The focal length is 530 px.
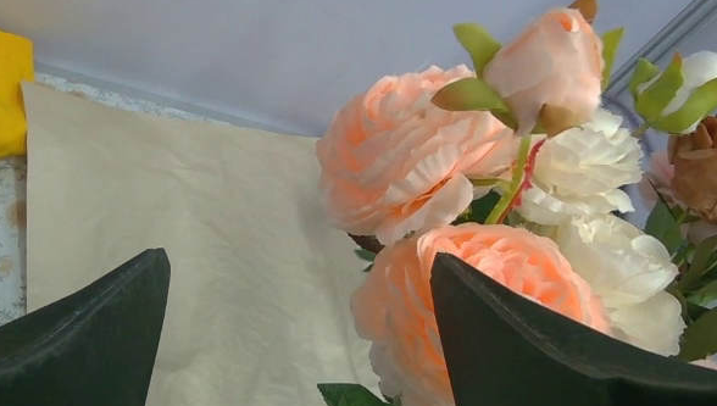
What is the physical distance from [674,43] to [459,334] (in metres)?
1.03

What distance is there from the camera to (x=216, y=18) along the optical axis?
70.9 cm

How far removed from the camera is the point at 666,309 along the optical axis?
0.21 m

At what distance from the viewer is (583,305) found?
0.503 ft

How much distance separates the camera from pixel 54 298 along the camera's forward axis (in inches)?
19.11

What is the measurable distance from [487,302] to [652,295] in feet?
0.43

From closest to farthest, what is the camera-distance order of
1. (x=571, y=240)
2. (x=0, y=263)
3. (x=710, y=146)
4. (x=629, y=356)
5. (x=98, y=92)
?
(x=629, y=356) → (x=571, y=240) → (x=710, y=146) → (x=0, y=263) → (x=98, y=92)

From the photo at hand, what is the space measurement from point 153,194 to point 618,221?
55.1 cm

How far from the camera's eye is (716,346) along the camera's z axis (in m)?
0.21

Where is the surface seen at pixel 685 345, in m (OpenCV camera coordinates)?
(0.126, 0.055, 0.215)

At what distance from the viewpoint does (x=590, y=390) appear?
0.07 metres

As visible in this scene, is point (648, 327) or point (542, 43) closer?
point (542, 43)

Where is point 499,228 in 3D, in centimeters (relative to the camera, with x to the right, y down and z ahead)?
(4.3, 0.8, 16.7)

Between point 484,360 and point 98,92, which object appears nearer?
point 484,360

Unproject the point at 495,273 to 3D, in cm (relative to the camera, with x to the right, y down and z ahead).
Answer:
(4.0, 2.1, 16.0)

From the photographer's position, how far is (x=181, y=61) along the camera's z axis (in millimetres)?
743

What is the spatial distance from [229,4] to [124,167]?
10.40 inches

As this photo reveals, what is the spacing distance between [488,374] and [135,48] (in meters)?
0.73

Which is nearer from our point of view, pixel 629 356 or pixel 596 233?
pixel 629 356

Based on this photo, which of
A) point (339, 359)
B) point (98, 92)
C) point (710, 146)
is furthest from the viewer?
point (98, 92)

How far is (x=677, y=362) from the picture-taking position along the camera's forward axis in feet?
0.27

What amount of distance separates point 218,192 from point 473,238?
0.58 metres

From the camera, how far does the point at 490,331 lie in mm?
107
